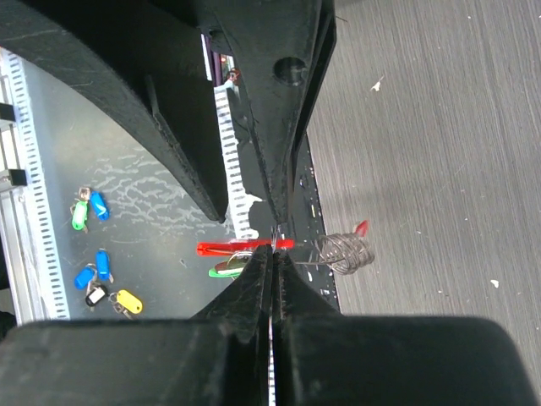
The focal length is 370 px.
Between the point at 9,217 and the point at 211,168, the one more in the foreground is the point at 211,168.
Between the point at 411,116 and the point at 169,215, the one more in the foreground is the point at 411,116.
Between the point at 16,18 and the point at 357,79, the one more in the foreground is the point at 16,18.
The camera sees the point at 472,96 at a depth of 42 centimetres.
